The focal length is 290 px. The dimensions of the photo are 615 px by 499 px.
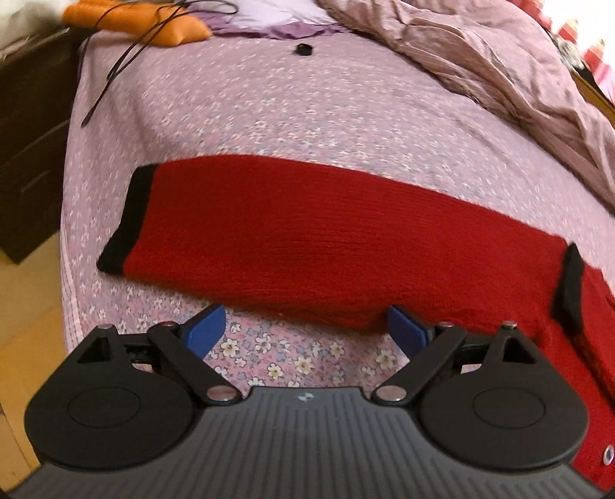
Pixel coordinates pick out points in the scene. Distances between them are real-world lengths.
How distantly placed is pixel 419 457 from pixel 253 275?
154 mm

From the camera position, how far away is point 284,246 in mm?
183

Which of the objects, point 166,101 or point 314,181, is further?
point 166,101

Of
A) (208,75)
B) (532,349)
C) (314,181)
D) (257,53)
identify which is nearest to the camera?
(532,349)

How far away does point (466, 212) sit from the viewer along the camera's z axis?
21.9cm

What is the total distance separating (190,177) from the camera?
0.22 metres

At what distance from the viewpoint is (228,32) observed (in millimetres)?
420

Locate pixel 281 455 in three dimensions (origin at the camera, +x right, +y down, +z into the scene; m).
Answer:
(-0.005, 0.040, 0.042)

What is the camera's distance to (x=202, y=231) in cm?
20.1

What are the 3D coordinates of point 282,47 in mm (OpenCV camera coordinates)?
(-41, -329, 406)

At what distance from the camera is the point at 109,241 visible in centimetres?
22.0

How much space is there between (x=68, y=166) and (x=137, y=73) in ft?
0.52

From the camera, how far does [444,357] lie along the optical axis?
0.07 m

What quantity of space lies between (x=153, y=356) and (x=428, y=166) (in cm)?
28.5

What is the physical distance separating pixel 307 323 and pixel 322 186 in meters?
0.09

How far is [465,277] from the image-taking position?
0.17 meters

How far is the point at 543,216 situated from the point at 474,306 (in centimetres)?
25.6

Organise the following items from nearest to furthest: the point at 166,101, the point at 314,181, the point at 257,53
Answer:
the point at 314,181, the point at 166,101, the point at 257,53

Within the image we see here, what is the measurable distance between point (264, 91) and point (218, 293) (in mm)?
236

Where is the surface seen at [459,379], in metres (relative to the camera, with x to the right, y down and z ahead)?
(0.039, 0.035, 0.060)

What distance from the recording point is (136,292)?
19.9 centimetres

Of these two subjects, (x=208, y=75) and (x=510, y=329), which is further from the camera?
(x=208, y=75)

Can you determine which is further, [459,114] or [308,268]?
[459,114]
